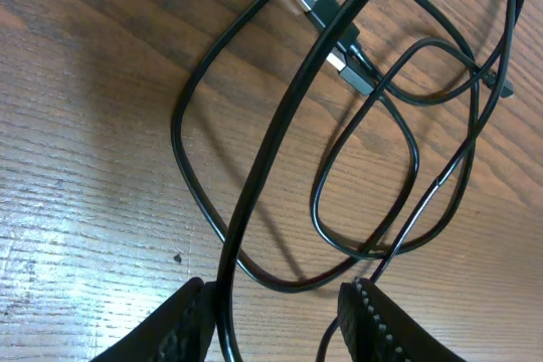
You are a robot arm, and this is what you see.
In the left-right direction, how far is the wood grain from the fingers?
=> The lateral move that lines the hand up with the wood grain is 0.084 metres to the left.
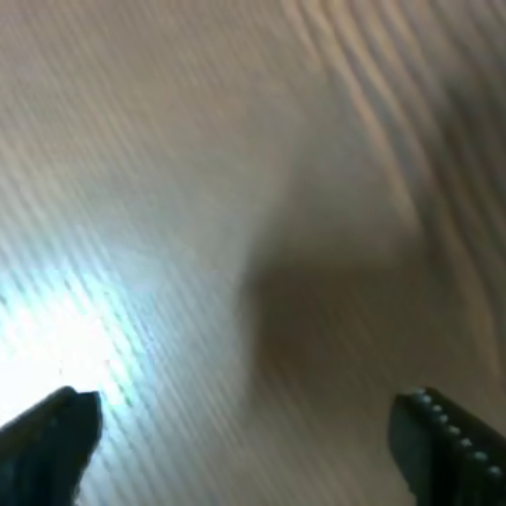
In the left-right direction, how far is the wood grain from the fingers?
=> The lateral move that lines the hand up with the wood grain is 0.003 metres to the right.
